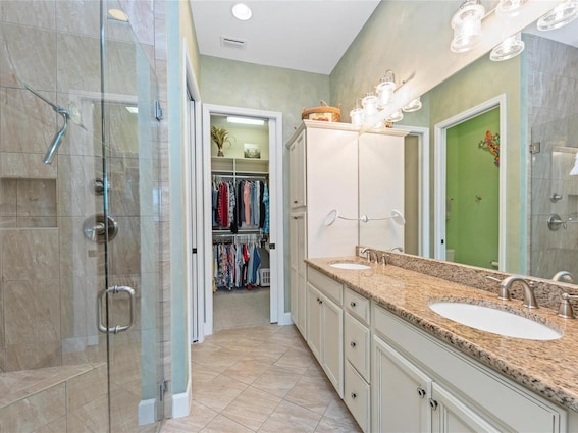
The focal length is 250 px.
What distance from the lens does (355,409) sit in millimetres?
1380

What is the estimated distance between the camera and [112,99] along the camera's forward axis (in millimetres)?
1401

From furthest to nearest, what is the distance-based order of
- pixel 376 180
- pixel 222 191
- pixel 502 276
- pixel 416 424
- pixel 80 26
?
pixel 222 191, pixel 376 180, pixel 80 26, pixel 502 276, pixel 416 424

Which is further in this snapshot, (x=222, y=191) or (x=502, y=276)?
(x=222, y=191)

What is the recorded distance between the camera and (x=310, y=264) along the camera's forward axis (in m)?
2.16

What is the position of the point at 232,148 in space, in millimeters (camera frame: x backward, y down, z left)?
(-4407, -1187, 966)

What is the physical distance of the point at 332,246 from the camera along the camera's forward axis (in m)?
2.40

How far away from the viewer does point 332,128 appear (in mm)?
2383

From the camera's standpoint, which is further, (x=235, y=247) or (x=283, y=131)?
(x=235, y=247)

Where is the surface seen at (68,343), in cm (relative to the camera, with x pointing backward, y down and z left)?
(-139, 69, 119)

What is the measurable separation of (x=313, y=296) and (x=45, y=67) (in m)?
2.20

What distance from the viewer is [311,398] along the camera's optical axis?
5.61 feet

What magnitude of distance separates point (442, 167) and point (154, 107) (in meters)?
1.78

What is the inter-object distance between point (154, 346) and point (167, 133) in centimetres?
130

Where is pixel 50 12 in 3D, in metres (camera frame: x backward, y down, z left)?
(-1.33, -1.05, 1.23)

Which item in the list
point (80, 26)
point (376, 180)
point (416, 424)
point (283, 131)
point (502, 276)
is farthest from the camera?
point (283, 131)

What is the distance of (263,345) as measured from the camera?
2443 mm

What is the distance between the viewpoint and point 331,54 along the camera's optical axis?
2.70 meters

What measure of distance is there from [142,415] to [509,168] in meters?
2.29

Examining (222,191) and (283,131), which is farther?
(222,191)

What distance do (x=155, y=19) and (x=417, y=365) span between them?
2.25 meters

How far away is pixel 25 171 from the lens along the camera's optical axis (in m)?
1.30

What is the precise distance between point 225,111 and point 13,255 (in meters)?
2.07
